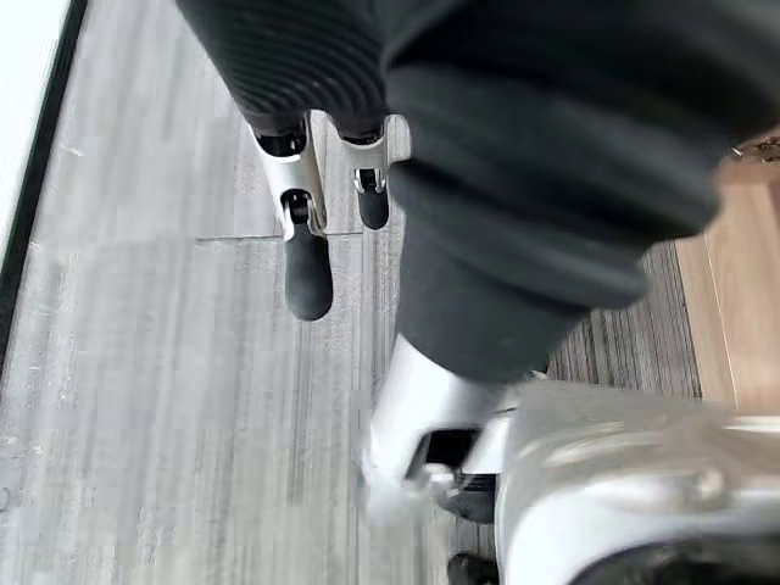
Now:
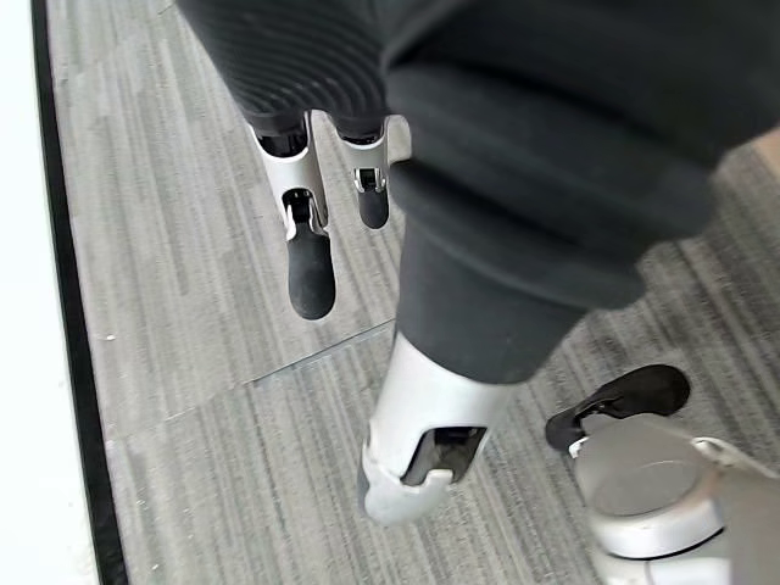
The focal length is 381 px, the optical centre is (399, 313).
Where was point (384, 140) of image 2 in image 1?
on the gripper
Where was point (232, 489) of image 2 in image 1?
[139, 324]
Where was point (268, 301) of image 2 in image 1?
[240, 177]
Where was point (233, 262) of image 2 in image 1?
[222, 131]
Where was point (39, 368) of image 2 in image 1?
out of view
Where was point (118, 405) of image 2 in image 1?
[58, 215]
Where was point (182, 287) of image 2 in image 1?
[164, 133]
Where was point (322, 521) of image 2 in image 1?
[211, 375]
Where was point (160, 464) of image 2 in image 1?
[77, 281]
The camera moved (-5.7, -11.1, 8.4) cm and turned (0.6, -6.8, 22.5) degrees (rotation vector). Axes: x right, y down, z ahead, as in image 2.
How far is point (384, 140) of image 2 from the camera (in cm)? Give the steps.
Match in image 1: it moves with the camera, so can't triangulate
Estimated depth ≈ 14.4 cm
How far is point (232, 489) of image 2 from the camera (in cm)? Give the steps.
Match in image 1: (139, 324)
Lens distortion: small
Without the rotation = (139, 324) rotated by (-0.6, 6.8, -22.5) degrees = (222, 411)
Disparity in y = 411 - 489 = -78 px
Pixels from centre = 411 - 313 = 98 px
Depth = (focal length · move down - pixels from centre · move ahead) / disparity = (381 · (-11.1) - 98 · 8.4) / (-78) = (-4229.1 - 823.2) / (-78) = -5052.3 / (-78) = 64.8 cm
